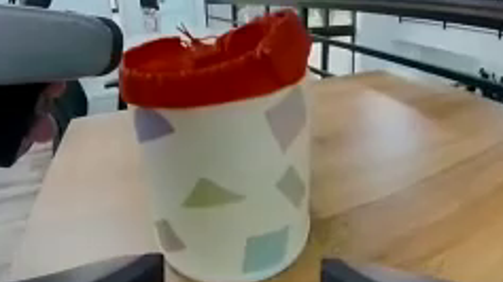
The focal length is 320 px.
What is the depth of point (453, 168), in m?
0.445
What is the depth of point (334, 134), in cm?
58.6
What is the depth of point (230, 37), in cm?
33.9
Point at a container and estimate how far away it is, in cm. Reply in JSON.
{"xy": [215, 147], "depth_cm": 23.7}
